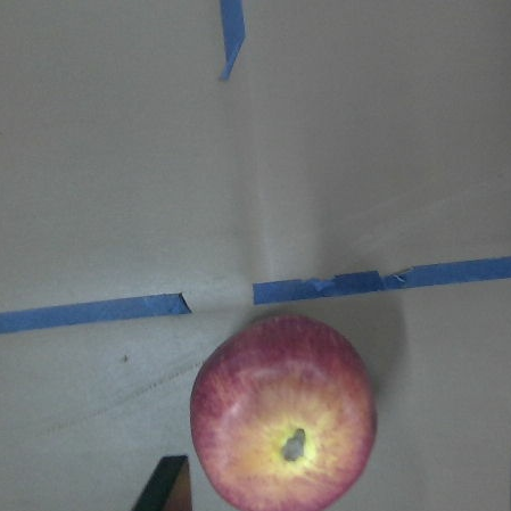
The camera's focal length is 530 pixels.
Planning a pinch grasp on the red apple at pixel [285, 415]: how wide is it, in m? The breadth of the red apple at pixel [285, 415] is about 0.071 m.
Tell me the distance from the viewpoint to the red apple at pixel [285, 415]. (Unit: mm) The distance from the camera to the red apple at pixel [285, 415] is 190 mm.
